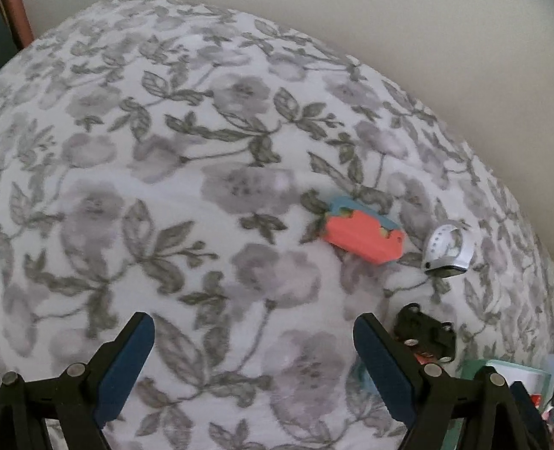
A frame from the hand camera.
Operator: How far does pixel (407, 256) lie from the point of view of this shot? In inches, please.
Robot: About 8.5 in
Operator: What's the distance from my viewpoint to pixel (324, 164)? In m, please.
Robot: About 0.231 m
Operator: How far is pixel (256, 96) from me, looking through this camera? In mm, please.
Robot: About 248 mm
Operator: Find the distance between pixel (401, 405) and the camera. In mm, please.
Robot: About 63 mm
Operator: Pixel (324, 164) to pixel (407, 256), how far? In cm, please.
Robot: About 11.3 cm
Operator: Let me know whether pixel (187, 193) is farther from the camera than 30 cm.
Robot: No
